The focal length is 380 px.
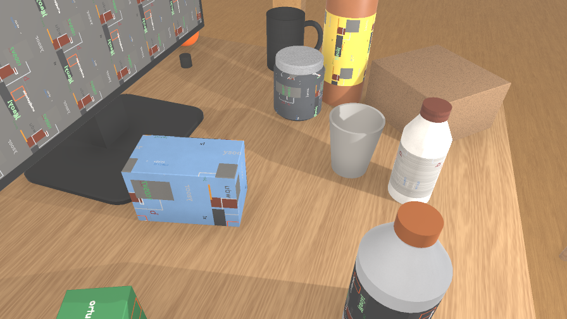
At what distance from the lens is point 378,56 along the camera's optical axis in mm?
2482

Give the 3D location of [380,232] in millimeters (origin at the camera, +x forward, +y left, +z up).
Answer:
(279, -72, -54)

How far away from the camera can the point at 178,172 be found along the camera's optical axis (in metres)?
0.392

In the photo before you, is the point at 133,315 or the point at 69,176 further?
the point at 69,176

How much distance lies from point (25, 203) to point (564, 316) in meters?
1.424

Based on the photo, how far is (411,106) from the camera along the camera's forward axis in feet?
1.779

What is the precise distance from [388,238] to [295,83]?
0.336 meters

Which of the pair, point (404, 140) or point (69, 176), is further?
point (69, 176)

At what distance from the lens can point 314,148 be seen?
55.1cm

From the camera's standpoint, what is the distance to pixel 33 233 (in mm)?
428

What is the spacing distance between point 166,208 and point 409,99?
36.5 centimetres

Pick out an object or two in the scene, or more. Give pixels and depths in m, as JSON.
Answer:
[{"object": "box", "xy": [435, 78], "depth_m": 0.549}, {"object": "cap", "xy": [185, 60], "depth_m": 0.721}, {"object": "monitor", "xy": [83, 81], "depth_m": 0.449}, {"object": "cup", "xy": [352, 145], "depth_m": 0.457}]

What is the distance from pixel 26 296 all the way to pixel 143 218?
131mm

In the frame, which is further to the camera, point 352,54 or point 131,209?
point 352,54

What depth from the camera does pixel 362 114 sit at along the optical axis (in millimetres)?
498

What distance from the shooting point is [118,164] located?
1.653 feet

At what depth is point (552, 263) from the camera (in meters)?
1.288

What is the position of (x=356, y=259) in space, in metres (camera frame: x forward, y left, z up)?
(0.293, -0.057, -0.078)
